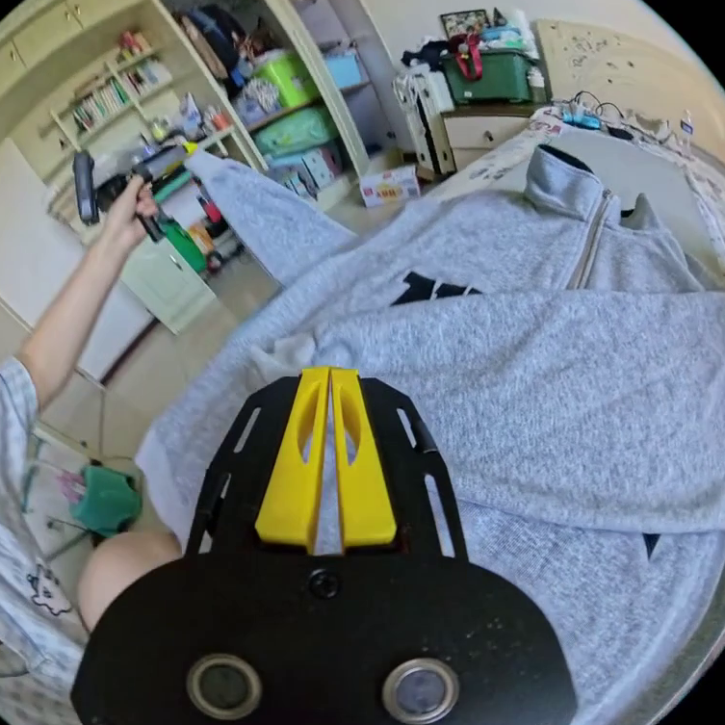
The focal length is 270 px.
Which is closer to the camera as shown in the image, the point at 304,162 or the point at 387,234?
the point at 387,234

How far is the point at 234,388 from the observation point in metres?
0.458

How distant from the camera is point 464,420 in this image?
29.5 centimetres

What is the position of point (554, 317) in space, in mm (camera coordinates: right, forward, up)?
(264, 323, 63)

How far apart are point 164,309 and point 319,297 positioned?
8.820 ft

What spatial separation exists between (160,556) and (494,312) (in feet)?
1.966

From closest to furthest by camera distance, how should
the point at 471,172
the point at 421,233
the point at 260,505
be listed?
the point at 260,505, the point at 421,233, the point at 471,172

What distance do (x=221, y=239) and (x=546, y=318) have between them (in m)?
3.498

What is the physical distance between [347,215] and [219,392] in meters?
2.678

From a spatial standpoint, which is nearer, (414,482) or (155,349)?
(414,482)

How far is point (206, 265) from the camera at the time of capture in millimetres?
2859

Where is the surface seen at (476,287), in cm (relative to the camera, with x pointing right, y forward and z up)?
(18.7, 42.1, 12.3)

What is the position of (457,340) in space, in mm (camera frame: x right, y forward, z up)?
(131, 363, 31)

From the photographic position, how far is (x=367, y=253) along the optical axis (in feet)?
2.005

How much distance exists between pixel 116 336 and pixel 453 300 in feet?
12.788

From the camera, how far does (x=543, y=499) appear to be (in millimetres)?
212

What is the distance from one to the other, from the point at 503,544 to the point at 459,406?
0.157 meters

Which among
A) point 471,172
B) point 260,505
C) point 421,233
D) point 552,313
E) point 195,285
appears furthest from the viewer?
point 195,285

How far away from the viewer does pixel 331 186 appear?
2.801 meters

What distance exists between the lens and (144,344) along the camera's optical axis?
2.771 metres

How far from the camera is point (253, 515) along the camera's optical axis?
0.191 feet

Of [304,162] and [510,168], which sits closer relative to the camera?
[510,168]

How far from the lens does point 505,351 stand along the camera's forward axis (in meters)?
0.328
